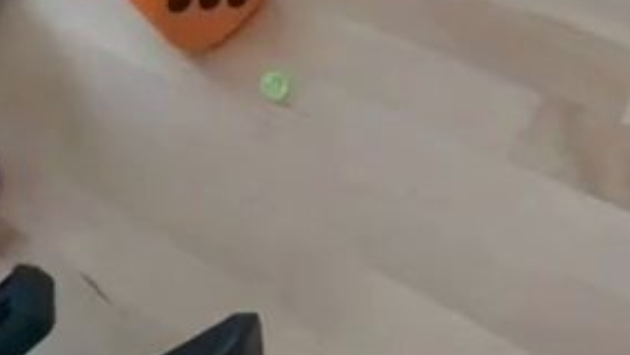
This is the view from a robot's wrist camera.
From where the picture was taken, the point at column 320, row 209 is about 44.4 centimeters away.
Ranking the point at column 96, row 309 and the point at column 27, row 138 by depth, the farther comes out as the point at column 27, row 138.
The vector from the point at column 320, row 209 to the point at column 178, row 118 has a length of 13.3 centimeters.
In camera coordinates, the point at column 229, row 16 has a depth of 51.2 centimeters.
The distance between the lens and the point at column 178, row 118 is 51.6 centimeters.
Along the camera's viewing axis, the point at column 131, row 25 is 57.1 centimeters out.
The point at column 194, row 116 lies at roughly 51.2 centimeters from the camera.
